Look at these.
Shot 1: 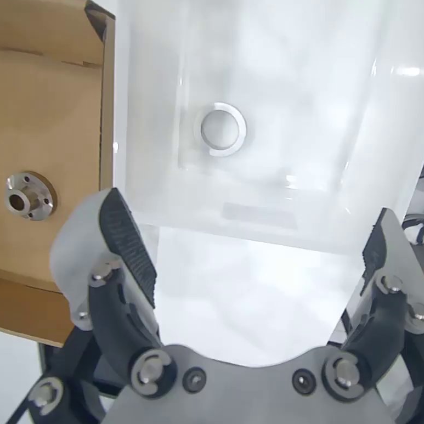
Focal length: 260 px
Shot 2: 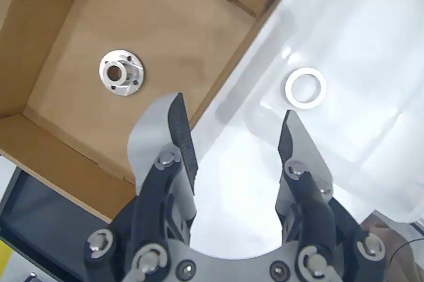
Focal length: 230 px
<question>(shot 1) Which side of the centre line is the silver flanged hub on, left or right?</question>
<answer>left</answer>
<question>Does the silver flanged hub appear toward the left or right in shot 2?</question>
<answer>left</answer>
